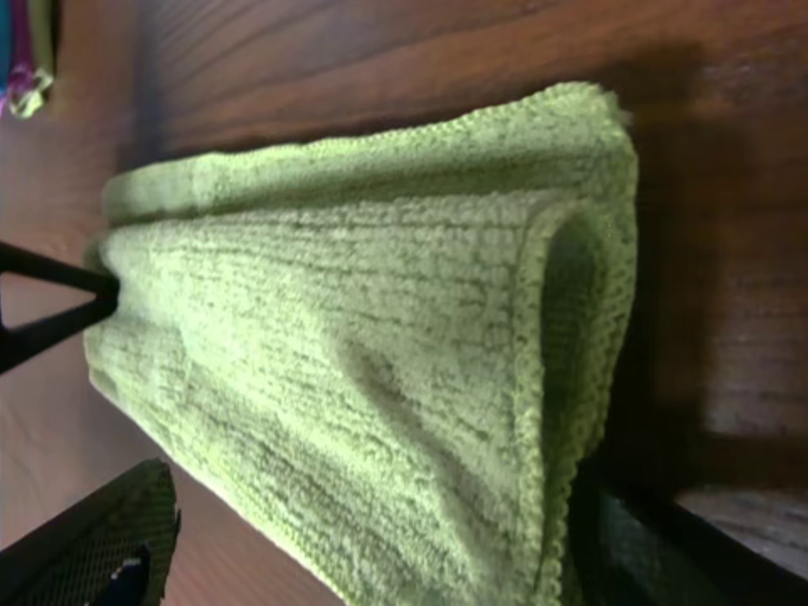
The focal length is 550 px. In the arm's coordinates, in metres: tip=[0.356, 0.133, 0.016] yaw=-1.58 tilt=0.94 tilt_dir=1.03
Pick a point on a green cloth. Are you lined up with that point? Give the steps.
Green cloth: pixel (356, 347)
Where the gripper would land, going straight down: (405, 488)
Gap right in the picture ≈ -0.010 m
Gap up in the picture ≈ 0.025 m
Picture right, in the arm's axes = (cos(yaw), sin(yaw)) = (cos(-1.58), sin(-1.58)) = (-0.009, -1.000)
Picture up, in the arm's axes = (-sin(yaw), cos(yaw)) = (1.000, -0.009)
Move = gap right · picture right + gap up · picture up = -0.010 · (-0.009, -1.000) + 0.025 · (1.000, -0.009) = (0.025, 0.010) m
New position = tip + move = (0.356, 0.133) + (0.025, 0.010) = (0.381, 0.143) m
Length of the move = √(0.025² + 0.010²) = 0.027 m
Lined up (within 0.02 m)? 0.027 ≥ 0.02, so no
